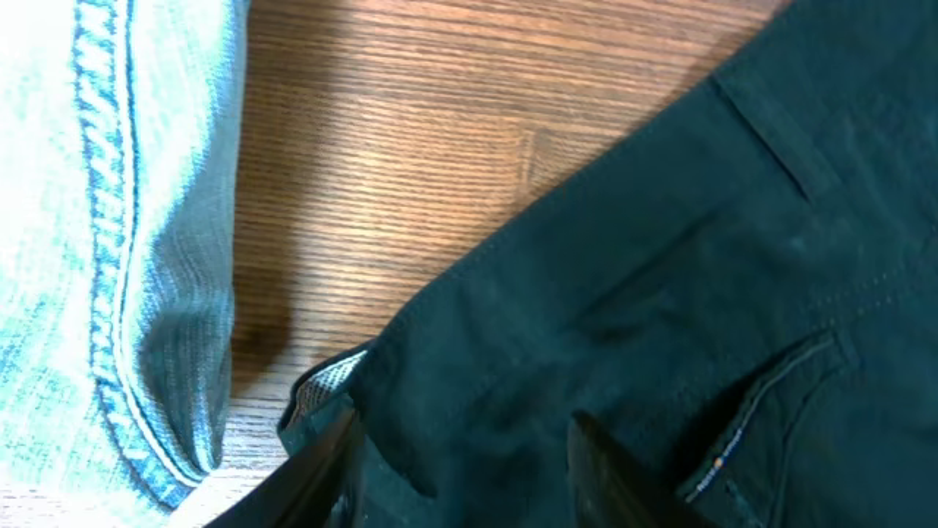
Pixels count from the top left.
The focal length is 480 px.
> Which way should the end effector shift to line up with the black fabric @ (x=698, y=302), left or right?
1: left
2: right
2
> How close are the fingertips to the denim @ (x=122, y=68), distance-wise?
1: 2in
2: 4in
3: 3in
2
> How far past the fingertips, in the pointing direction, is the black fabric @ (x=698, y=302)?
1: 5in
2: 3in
2
